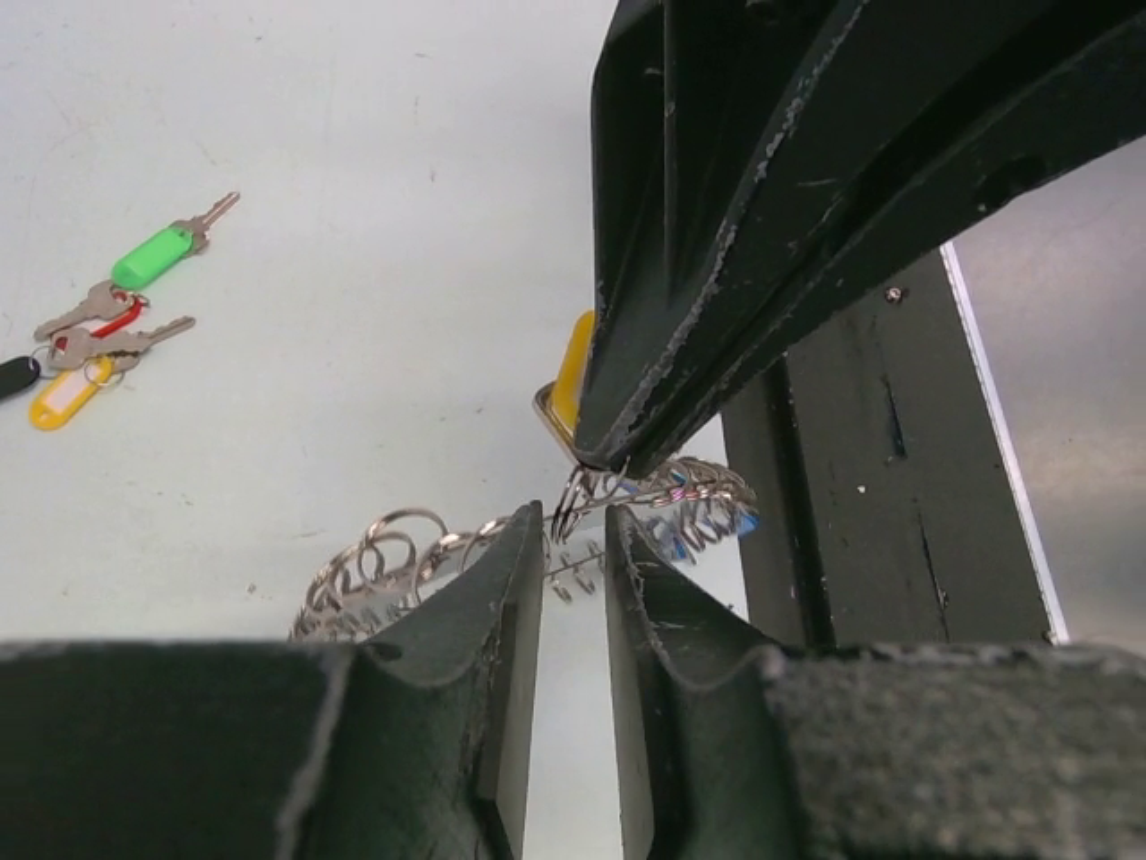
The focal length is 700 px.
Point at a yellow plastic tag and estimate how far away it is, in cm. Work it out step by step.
Position in the image: (68, 389)
Opposite edges: (36, 426), (104, 357)
Span in the image = sqrt((104 - 36)**2 + (426 - 357)**2) = 97 px
True span ~ 4.8 cm
Depth = focal length * true span / span in the image = 700 * 4.8 / 97 = 34.6 cm
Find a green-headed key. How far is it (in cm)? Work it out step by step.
Position in the image: (181, 240)
Opposite edges: (115, 283), (224, 212)
Span in the image = sqrt((224 - 115)**2 + (283 - 212)**2) = 130 px
True span ~ 7.3 cm
Depth = focal length * true span / span in the image = 700 * 7.3 / 130 = 39.3 cm
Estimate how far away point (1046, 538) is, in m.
0.38
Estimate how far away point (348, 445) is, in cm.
37.1
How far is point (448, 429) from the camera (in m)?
0.38
